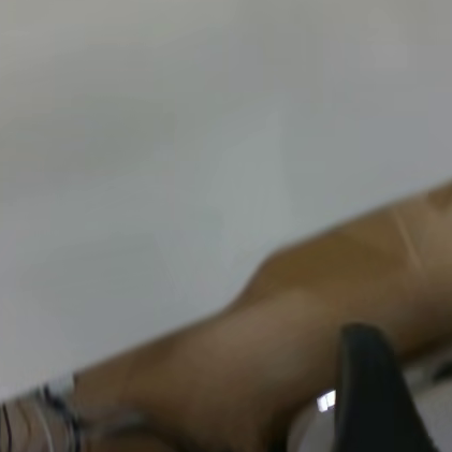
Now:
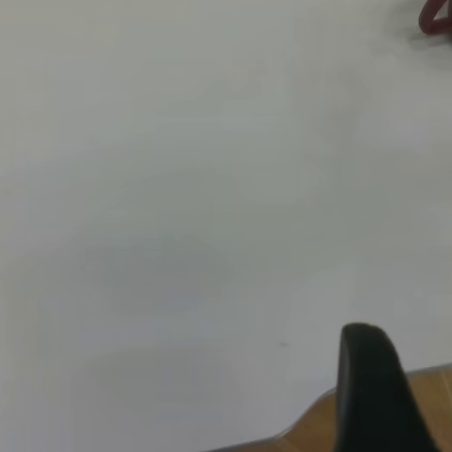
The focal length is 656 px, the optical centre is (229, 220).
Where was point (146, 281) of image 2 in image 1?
[54, 177]
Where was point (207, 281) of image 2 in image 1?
[122, 166]
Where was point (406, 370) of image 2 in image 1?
[342, 224]
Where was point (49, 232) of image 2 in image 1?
out of view
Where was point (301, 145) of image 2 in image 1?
out of view
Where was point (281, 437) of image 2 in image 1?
[226, 313]
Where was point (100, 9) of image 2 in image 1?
out of view
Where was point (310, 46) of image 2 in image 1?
out of view
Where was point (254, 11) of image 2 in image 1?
out of view
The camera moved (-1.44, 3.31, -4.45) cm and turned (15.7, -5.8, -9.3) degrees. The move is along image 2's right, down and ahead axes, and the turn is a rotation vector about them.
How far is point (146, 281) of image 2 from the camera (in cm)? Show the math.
Same point in image 1: (54, 177)
Lens distortion: small
With the camera's turn undone = (54, 177) rotated by (-15.7, 5.8, 9.3) degrees = (116, 335)
Shift in y = 335 − 281 = 54 px
Pixels from centre = 335 − 220 = 115 px
Depth = (focal length × move down − pixels from centre × move ahead) ÷ shift = (656 × 3.31 − 115 × (-4.45)) ÷ 54 = (2171.36 − (-511.75)) ÷ 54 = 2683.11 ÷ 54 = 49.7 cm
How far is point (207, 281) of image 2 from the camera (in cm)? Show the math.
Same point in image 1: (122, 166)
Lens distortion: small
With the camera's turn undone = (122, 166) rotated by (-15.7, 5.8, 9.3) degrees = (184, 335)
Shift in y = 335 − 281 = 54 px
Pixels from centre = 335 − 220 = 115 px
Depth = (focal length × move down − pixels from centre × move ahead) ÷ shift = (656 × 3.31 − 115 × (-4.45)) ÷ 54 = (2171.36 − (-511.75)) ÷ 54 = 2683.11 ÷ 54 = 49.7 cm
